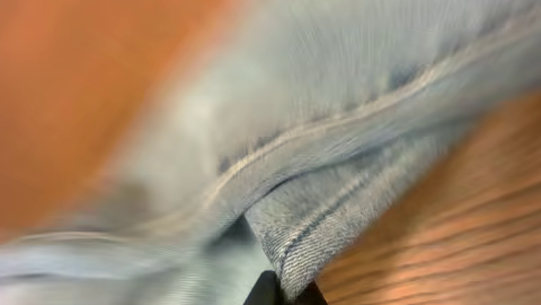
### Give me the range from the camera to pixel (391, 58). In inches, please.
8.1 in from the camera.

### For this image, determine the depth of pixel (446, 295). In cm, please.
It's roughly 20.0 cm from the lens.

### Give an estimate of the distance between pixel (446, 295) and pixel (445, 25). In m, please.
Approximately 0.148 m.

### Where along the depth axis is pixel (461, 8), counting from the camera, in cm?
18.5 cm.

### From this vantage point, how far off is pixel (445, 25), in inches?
Roughly 7.5 in.

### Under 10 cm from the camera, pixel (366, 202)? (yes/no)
No.

